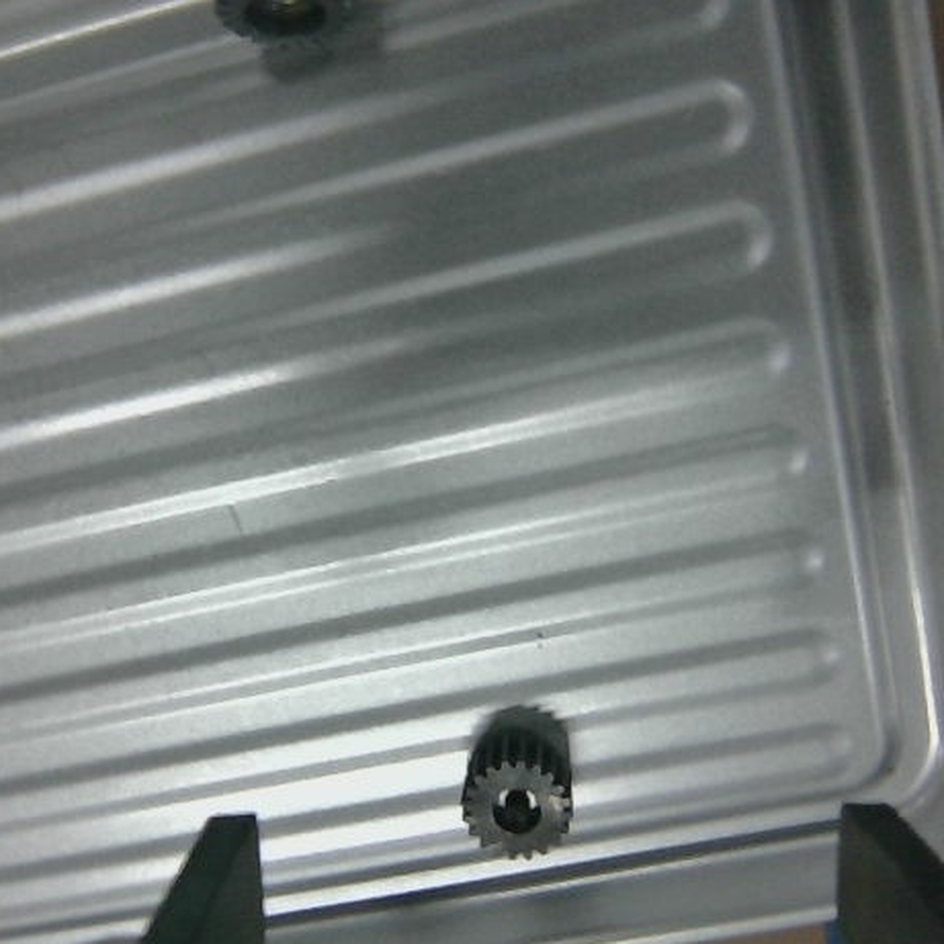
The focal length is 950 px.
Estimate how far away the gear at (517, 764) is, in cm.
18.1
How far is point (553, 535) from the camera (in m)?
0.18
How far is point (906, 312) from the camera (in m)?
0.17
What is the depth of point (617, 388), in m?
0.17
